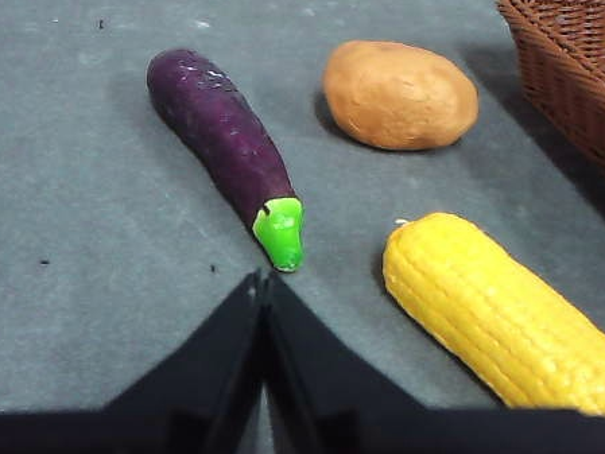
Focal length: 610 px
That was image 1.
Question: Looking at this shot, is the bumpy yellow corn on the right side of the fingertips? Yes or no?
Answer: yes

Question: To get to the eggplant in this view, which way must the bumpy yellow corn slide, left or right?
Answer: left

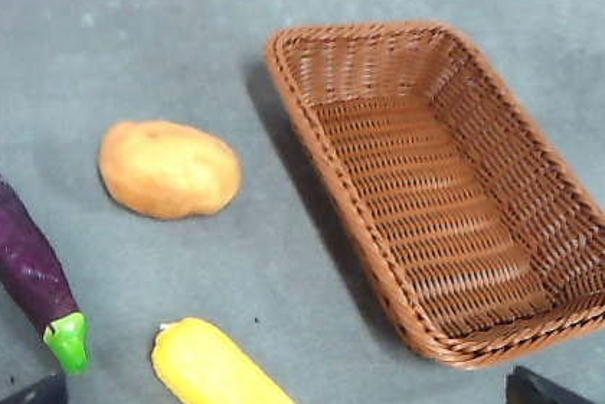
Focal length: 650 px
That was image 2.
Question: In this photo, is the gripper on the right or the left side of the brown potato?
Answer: right

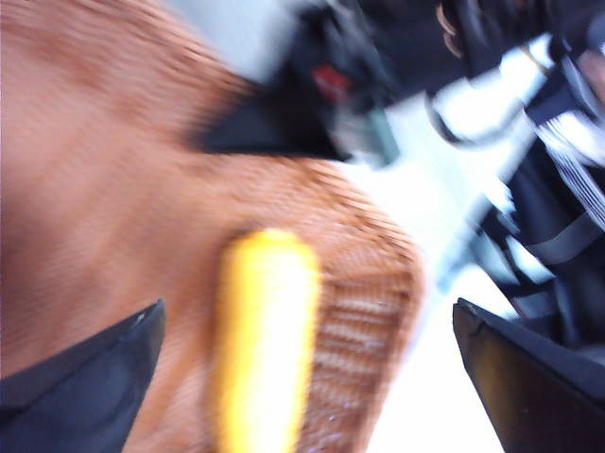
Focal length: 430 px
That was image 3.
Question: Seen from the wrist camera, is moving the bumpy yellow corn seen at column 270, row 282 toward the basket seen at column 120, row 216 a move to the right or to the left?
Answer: left

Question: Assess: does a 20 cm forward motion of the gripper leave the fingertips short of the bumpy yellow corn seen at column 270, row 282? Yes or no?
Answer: no

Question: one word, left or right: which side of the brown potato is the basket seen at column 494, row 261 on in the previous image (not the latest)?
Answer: right

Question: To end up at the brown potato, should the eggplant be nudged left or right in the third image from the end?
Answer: right

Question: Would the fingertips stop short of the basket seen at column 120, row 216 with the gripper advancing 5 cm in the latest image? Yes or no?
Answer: yes

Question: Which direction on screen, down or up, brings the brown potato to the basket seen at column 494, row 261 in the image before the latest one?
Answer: down

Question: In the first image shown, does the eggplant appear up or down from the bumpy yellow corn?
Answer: up

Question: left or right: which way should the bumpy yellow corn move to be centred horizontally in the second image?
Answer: right

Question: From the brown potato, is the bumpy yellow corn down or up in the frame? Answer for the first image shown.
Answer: down

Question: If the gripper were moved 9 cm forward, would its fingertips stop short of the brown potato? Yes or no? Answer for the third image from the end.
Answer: yes

